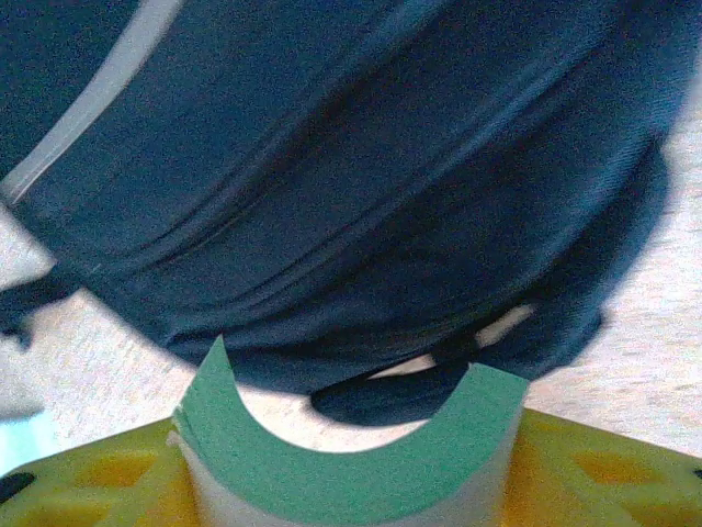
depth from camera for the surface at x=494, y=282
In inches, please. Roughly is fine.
5 inches

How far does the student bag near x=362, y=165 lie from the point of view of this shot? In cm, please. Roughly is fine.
13 centimetres

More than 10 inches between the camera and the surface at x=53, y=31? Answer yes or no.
no

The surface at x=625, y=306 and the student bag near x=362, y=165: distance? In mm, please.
128 millimetres

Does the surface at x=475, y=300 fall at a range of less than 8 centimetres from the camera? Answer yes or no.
no

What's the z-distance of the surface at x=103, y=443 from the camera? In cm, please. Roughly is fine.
7 centimetres

